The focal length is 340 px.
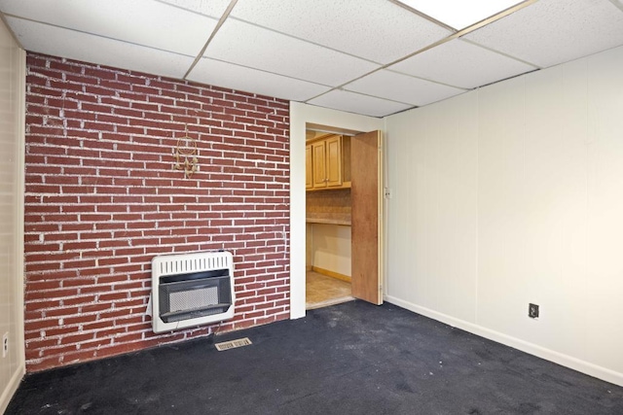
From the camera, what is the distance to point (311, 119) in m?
3.71

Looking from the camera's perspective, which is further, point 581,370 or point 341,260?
point 341,260

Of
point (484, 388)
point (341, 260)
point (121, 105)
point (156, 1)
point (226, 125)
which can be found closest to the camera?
point (156, 1)

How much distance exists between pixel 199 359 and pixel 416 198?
107 inches

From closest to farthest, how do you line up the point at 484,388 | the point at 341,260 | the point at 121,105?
the point at 484,388, the point at 121,105, the point at 341,260

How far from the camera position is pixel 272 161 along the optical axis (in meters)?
3.51

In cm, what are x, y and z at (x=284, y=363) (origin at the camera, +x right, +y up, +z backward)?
(-21, -122, -264)

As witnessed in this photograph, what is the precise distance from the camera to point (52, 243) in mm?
2490

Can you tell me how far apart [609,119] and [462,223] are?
138 cm

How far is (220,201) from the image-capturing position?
126 inches

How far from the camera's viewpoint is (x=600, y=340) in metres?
2.42

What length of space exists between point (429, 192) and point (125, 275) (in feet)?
10.0

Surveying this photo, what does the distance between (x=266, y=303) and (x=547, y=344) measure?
2494 millimetres

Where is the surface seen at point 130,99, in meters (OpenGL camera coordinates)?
(-1.50, 0.89, -2.78)

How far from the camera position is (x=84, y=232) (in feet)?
8.55

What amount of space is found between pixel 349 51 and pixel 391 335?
8.23 ft

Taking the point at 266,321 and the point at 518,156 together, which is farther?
the point at 266,321

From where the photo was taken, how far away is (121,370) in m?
2.49

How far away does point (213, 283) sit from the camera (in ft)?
9.75

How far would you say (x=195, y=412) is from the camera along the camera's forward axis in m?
2.02

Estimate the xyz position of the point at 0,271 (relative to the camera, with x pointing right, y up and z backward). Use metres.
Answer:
(-1.85, -0.38, -2.00)

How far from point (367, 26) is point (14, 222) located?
2.64 m

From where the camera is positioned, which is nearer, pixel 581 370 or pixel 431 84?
pixel 581 370
